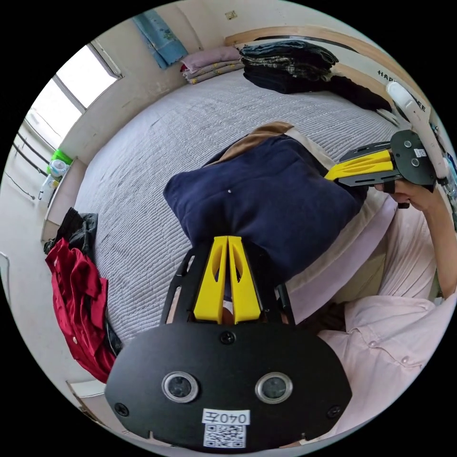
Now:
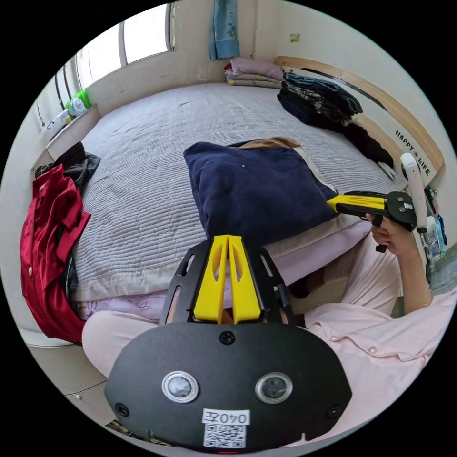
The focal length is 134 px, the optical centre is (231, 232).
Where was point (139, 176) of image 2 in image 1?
[134, 229]
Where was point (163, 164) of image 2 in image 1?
[151, 208]
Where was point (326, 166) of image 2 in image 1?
[331, 138]
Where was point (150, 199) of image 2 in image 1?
[151, 255]
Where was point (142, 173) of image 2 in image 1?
[136, 225]
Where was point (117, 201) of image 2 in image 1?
[124, 262]
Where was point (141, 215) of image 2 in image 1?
[149, 275]
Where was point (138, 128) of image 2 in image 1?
[120, 169]
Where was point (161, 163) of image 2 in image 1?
[149, 207]
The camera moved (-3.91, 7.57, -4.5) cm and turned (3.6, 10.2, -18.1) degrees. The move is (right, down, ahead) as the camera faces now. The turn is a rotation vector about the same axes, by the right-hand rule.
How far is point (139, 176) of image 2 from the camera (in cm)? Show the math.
In image 1: (134, 229)
Lens distortion: too large to triangulate
Estimated depth ≈ 29.6 cm
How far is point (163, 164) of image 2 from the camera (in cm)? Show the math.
In image 1: (151, 208)
Lens distortion: too large to triangulate
Estimated depth ≈ 31.6 cm
